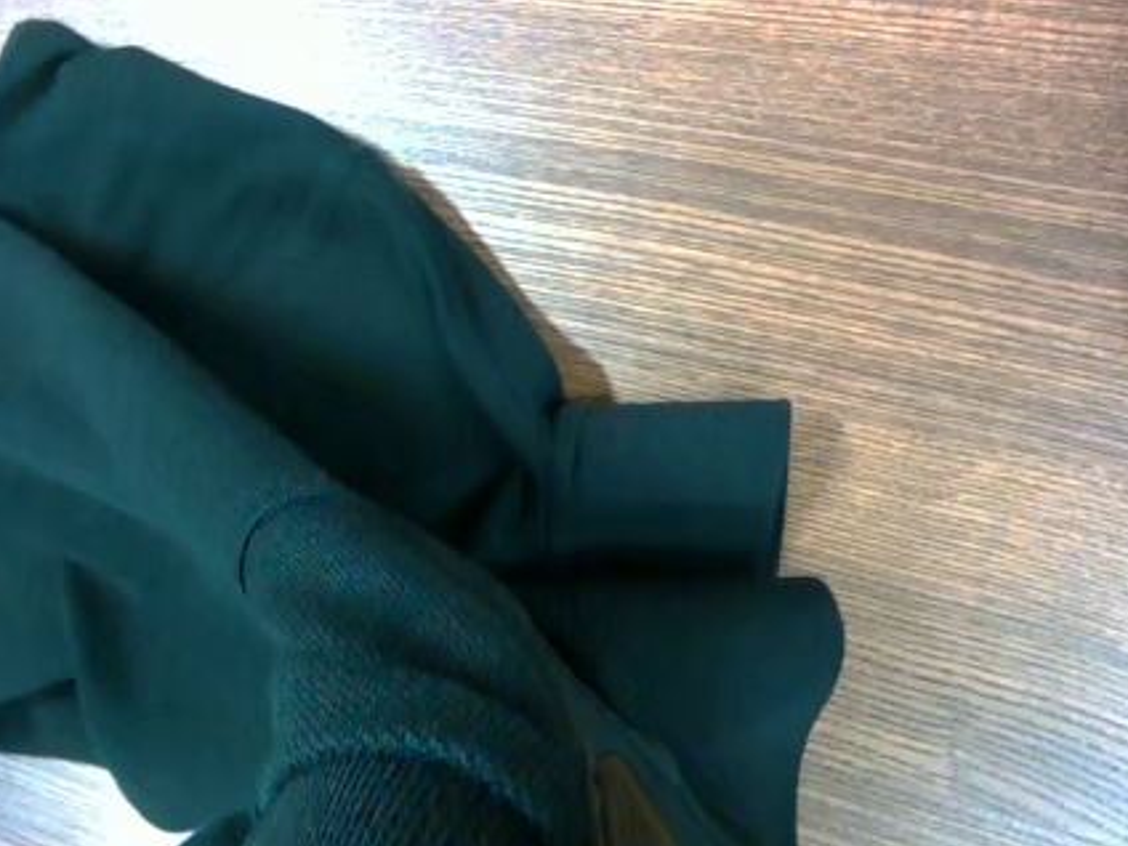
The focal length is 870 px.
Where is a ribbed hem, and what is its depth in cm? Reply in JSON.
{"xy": [671, 466], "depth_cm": 25.4}
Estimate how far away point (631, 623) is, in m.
0.25
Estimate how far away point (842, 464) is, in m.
0.25
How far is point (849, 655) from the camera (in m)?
0.25
